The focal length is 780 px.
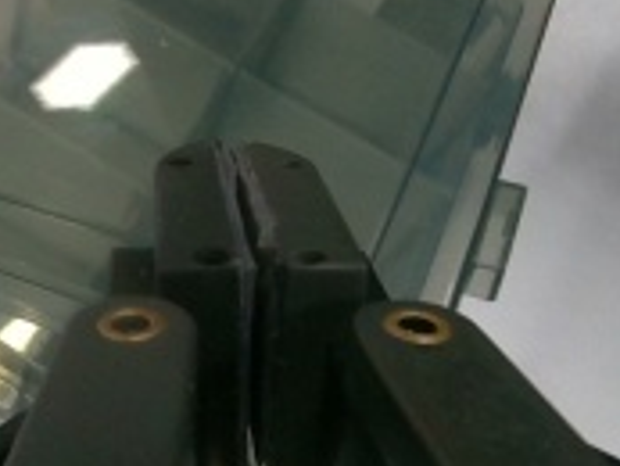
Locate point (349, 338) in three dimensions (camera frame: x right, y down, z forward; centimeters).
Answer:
(0.4, 1.1, 8.3)

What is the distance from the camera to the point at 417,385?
74mm

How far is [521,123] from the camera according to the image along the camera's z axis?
0.30 m

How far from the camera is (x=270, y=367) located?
8.9cm

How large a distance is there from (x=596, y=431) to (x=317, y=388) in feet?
0.55

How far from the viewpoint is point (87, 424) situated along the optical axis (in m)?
0.06

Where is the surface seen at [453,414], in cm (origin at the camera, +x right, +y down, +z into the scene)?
(1.2, 1.6, 7.0)

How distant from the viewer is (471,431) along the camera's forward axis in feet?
0.22

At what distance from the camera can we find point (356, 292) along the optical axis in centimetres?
8.9

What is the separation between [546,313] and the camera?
25.0 cm

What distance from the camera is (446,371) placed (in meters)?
0.08

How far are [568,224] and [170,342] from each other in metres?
0.22

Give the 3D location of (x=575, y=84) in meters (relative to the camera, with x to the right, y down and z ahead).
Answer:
(0.100, -0.057, 0.324)

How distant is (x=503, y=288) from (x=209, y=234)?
0.563ft

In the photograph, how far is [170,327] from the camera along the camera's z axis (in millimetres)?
79

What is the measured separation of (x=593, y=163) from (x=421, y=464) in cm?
25.4
